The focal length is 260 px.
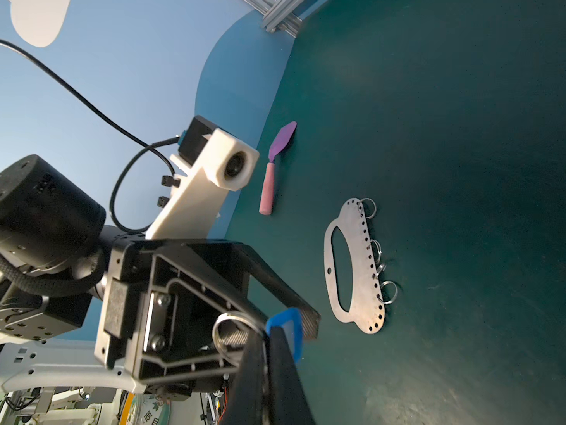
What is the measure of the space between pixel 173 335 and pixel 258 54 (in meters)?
0.741

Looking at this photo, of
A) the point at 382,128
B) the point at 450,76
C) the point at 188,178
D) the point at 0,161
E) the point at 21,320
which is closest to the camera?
the point at 188,178

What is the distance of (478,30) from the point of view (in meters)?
0.274

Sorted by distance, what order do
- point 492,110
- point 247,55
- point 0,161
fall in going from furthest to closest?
point 247,55 > point 0,161 > point 492,110

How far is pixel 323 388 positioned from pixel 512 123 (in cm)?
31.2

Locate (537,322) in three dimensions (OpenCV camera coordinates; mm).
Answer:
(167, 67, 194)

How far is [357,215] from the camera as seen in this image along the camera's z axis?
0.340 m

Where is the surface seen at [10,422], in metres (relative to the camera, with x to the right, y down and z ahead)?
(-0.752, 0.539, 0.709)

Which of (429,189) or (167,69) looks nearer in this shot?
(429,189)

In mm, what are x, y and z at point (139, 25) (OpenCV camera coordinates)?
(-342, -416, 562)

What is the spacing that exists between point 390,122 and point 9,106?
0.739 metres

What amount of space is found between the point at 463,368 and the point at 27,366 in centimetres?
49.2

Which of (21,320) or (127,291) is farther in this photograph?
(21,320)

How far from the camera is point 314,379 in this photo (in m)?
0.337

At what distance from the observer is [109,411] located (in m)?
1.127

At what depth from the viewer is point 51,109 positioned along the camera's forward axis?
525 millimetres

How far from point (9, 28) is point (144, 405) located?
845 millimetres

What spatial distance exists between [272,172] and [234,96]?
0.297 m

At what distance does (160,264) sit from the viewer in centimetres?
13.7

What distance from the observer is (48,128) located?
0.530 meters

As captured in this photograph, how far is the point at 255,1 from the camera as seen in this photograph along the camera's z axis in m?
0.655

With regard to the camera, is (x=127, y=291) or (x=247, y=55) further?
(x=247, y=55)

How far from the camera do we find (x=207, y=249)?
166 mm
